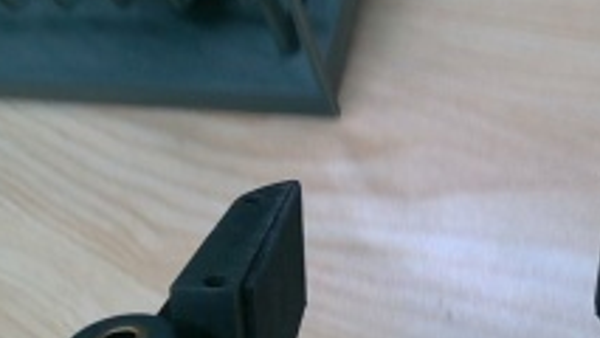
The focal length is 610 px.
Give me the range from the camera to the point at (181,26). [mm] 262 mm, roughly.
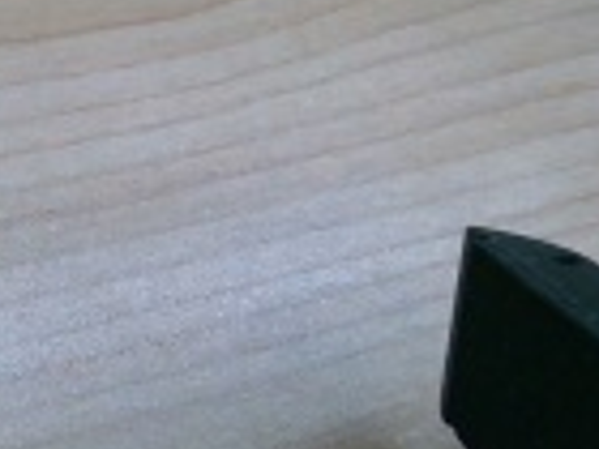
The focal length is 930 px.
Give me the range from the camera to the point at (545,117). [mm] 156 mm, roughly.
